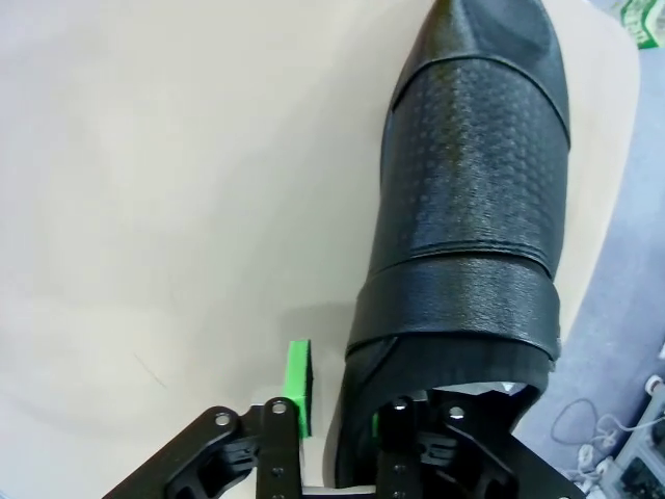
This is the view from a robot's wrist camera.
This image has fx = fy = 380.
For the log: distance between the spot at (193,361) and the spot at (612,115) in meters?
0.28

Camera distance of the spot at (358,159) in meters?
0.17

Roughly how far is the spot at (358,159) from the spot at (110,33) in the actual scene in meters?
0.15

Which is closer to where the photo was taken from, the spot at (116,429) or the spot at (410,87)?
spot at (410,87)

